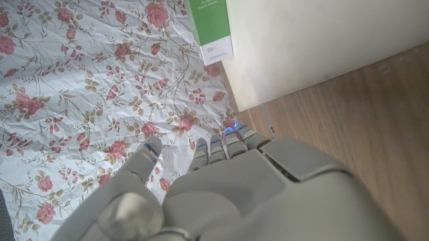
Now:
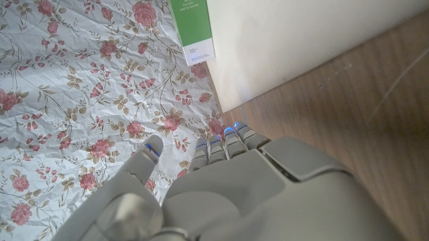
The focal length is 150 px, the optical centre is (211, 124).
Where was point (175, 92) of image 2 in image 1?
[188, 91]
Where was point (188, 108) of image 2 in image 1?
[202, 108]
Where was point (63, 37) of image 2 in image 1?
[80, 42]
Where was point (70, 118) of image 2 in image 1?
[88, 121]
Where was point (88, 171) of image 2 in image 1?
[105, 172]
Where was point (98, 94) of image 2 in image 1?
[114, 96]
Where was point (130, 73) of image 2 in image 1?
[144, 75]
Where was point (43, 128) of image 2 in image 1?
[64, 130]
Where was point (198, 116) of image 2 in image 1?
[212, 115]
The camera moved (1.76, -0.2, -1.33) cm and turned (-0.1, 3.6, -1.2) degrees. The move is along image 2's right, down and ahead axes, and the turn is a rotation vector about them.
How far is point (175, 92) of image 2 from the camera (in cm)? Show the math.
Same point in image 1: (188, 91)
Lens distortion: small
With the camera's turn undone = (188, 91) rotated by (0.1, -3.6, 1.2) degrees = (179, 90)
Parallax in x = 179 - 175 = 4 px, too small to triangulate
Depth by eye ≈ 53.3 cm
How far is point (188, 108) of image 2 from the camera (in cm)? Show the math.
Same point in image 1: (202, 108)
Lens distortion: small
With the camera's turn undone = (202, 108) rotated by (0.1, -3.6, 1.2) degrees = (193, 107)
Parallax in x = 193 - 188 = 5 px, too small to triangulate
Depth by eye ≈ 53.5 cm
